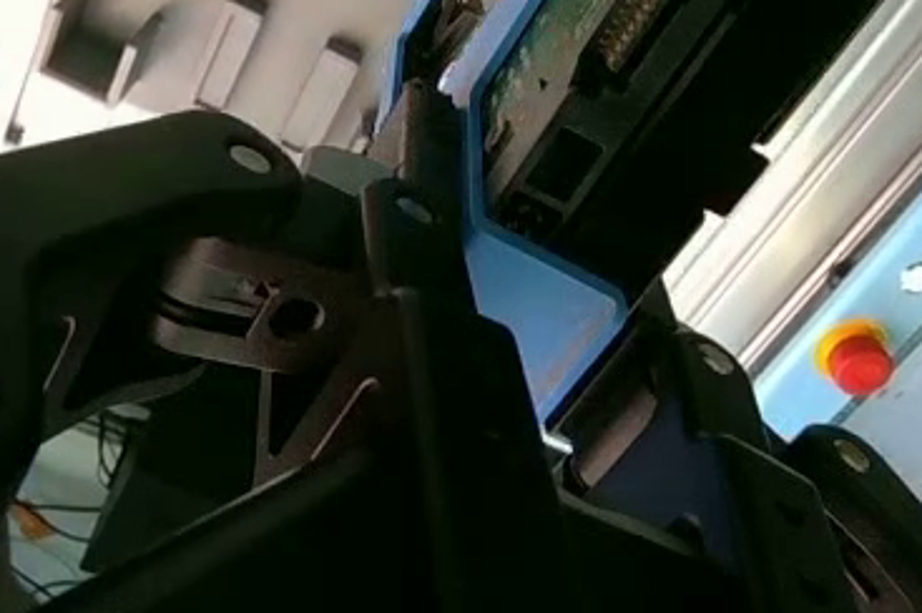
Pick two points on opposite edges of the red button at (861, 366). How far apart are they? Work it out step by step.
Real size ≈ 3.2 cm
Edges: (837, 342), (884, 389)
Size in the image = √((884 − 837)² + (389 − 342)²) = 66 px
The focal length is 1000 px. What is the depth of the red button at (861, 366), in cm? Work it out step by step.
Depth = focal length × real size / size in the image = 1000 × 3.2 / 66 = 48.5 cm
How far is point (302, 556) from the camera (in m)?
0.075
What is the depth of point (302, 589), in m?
0.072
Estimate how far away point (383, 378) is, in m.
0.095
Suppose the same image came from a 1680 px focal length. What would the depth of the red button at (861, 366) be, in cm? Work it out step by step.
Depth = focal length × real size / size in the image = 1680 × 3.2 / 66 = 81.5 cm
